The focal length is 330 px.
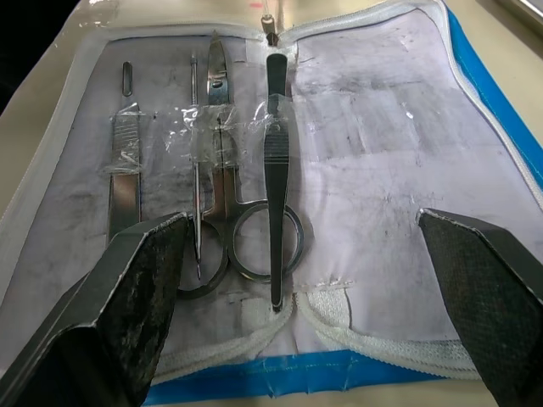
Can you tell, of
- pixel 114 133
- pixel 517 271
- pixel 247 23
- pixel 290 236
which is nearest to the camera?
pixel 517 271

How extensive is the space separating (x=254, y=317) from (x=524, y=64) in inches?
6.01

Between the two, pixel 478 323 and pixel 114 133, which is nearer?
pixel 478 323

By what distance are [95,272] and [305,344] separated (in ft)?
0.17

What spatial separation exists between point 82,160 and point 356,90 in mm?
107

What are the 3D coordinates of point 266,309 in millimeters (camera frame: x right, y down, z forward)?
(-1, 30, 89)

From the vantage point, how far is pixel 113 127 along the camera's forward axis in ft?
0.41

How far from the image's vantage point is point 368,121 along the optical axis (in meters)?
0.12

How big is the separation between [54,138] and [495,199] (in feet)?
0.51

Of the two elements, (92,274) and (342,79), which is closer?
(92,274)

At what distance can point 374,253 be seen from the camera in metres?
0.10

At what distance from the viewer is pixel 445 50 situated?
142 mm

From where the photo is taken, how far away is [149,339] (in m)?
0.07

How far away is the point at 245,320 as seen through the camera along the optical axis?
8.8 cm

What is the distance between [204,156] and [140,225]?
0.139 feet

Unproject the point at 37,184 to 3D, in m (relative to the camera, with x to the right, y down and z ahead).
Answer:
(-0.078, -0.005, 0.110)

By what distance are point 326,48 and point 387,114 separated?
0.05 metres

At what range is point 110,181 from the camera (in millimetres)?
111

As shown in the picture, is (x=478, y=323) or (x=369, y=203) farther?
(x=369, y=203)

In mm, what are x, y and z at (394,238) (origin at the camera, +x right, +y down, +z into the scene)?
(37, 11, 98)

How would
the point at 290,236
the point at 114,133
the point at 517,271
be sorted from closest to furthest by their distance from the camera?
the point at 517,271 < the point at 290,236 < the point at 114,133

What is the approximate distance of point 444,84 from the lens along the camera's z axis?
13.2cm

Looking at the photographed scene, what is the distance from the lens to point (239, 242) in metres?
0.10
